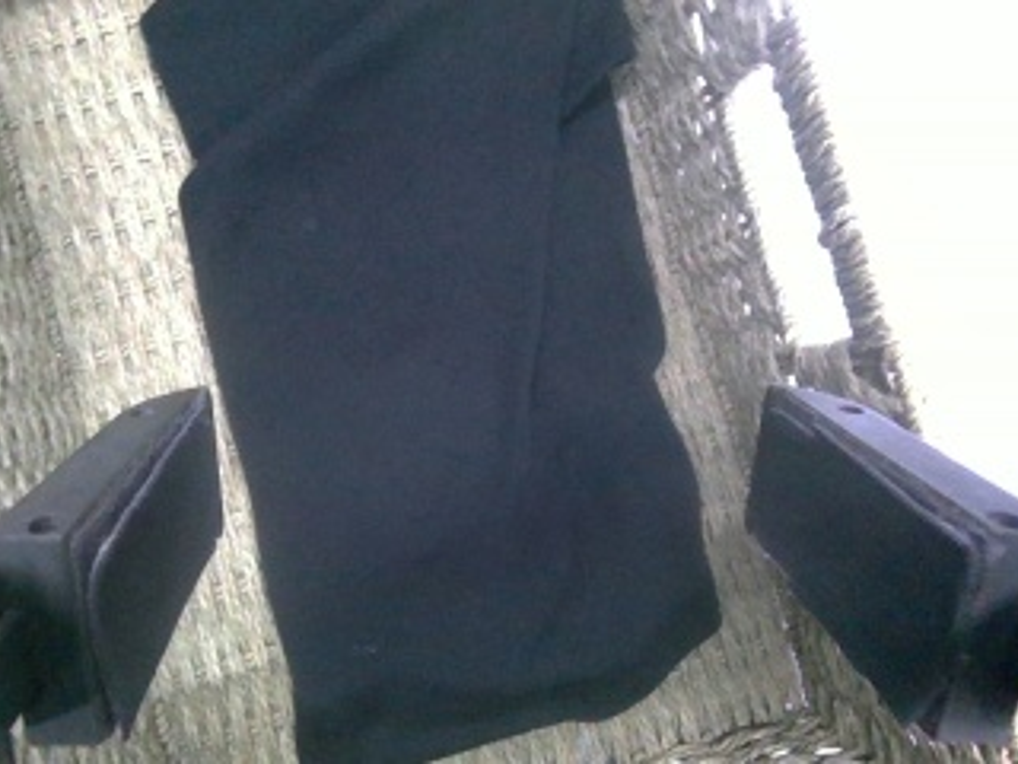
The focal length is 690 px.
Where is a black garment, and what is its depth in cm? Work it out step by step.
Position in the image: (424, 278)
Edge pixels: (226, 394), (656, 304)
Apparent span = sqrt((656 - 226)**2 + (394 - 304)**2) = 439 px
Physical span ~ 16.9 cm
Distance from the camera = focal length * physical span / apparent span = 690 * 16.9 / 439 = 26.6 cm
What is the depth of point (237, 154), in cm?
26.2
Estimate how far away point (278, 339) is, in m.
0.261
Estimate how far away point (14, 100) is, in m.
0.279
